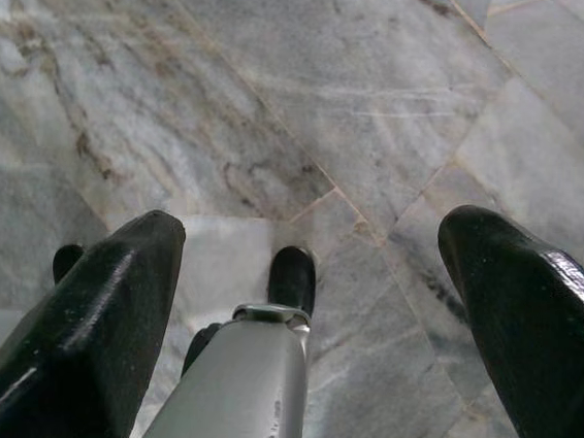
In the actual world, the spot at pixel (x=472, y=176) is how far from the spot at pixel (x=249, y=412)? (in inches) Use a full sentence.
Taking depth into account, the spot at pixel (x=472, y=176) and the spot at pixel (x=249, y=412) are 22.4 inches apart.
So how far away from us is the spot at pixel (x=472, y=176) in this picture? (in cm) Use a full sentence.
Seen from the camera, the spot at pixel (x=472, y=176) lies at a depth of 64.7 centimetres.
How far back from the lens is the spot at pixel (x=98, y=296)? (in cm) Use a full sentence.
From where the picture was taken, the spot at pixel (x=98, y=296) is about 6.3 centimetres away.
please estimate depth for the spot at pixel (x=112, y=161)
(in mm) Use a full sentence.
The z-distance from the camera to the spot at pixel (x=112, y=161) is 655 millimetres.
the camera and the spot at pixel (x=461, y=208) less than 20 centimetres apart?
Yes.
